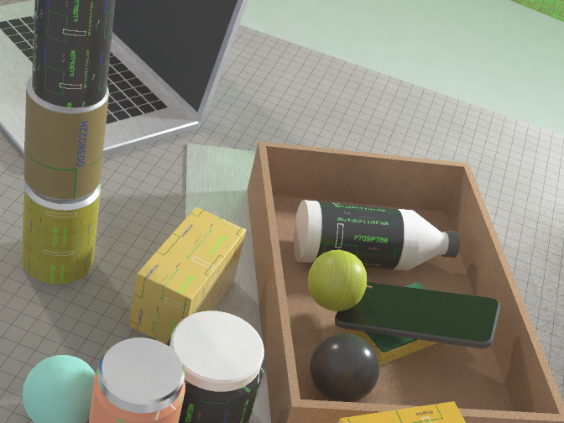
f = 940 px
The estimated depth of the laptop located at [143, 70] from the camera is 127.3 cm.
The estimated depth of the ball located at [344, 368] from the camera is 87.0 cm.
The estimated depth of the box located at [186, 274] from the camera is 89.9 cm.
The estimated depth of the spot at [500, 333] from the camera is 99.6 cm.
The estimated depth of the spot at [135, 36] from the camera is 127.9 cm.
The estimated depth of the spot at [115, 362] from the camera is 73.9 cm.
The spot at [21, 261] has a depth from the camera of 97.5 cm.
